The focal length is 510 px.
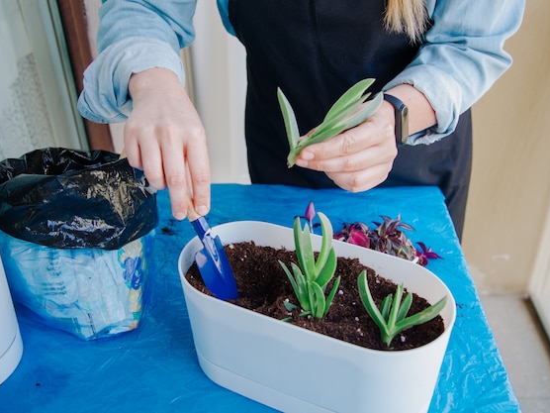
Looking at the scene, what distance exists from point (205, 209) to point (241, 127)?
3.68 feet

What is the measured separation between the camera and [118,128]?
1.38 metres

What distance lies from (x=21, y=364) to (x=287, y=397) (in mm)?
344

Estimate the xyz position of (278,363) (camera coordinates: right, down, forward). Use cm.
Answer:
(0, 17, 55)

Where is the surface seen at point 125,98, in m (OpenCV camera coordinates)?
(-0.21, -0.15, 0.71)

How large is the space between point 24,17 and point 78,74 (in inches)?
7.7

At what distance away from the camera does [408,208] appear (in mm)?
936

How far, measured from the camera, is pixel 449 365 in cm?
64

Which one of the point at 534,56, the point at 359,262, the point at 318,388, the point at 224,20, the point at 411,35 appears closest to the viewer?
the point at 318,388

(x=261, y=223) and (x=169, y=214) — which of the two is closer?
(x=261, y=223)

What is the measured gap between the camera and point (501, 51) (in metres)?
0.75

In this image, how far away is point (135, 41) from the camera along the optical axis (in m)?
0.71

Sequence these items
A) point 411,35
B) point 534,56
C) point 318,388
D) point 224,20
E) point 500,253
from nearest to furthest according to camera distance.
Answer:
point 318,388 < point 411,35 < point 224,20 < point 534,56 < point 500,253

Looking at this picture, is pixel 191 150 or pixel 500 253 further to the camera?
pixel 500 253

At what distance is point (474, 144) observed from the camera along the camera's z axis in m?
1.50

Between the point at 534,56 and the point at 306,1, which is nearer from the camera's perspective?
the point at 306,1

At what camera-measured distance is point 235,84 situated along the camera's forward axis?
159 centimetres

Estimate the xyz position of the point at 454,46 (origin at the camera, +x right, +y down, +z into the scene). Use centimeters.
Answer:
(27, -24, 76)

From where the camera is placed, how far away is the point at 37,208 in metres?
0.59

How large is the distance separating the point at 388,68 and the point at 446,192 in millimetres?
310

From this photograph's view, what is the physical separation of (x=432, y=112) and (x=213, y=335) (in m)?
0.43

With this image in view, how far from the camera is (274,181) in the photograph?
108 cm

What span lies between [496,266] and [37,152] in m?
1.47
